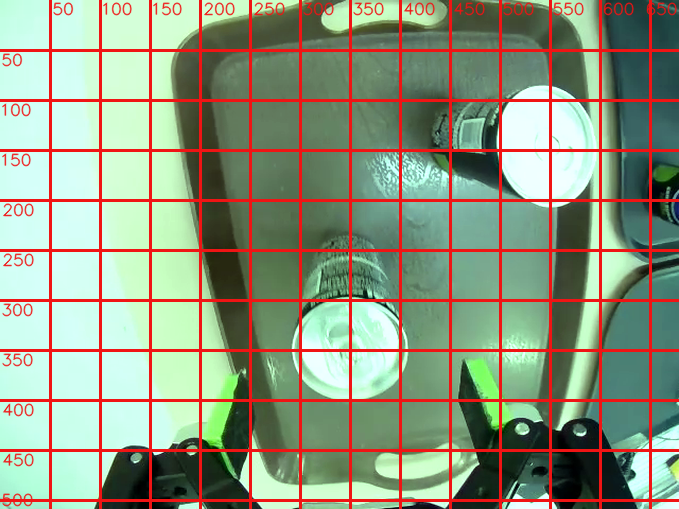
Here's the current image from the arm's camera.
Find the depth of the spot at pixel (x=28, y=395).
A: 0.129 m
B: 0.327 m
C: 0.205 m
B
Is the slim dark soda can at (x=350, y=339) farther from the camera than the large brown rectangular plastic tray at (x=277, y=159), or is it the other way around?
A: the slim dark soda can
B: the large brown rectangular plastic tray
B
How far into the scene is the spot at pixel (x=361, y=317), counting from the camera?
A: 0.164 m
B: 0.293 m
A
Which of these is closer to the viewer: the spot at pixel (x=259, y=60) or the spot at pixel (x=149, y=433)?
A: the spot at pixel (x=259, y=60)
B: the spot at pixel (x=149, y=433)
A
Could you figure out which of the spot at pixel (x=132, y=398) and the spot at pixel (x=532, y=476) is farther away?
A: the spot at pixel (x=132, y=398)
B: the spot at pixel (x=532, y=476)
A
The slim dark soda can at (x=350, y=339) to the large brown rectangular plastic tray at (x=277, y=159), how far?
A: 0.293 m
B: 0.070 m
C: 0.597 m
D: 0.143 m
D
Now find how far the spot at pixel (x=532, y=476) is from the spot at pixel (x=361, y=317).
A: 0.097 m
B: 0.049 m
A
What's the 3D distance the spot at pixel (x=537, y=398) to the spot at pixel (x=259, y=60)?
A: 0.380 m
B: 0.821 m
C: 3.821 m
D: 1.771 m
A
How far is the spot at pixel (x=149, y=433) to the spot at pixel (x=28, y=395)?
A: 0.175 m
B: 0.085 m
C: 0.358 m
A
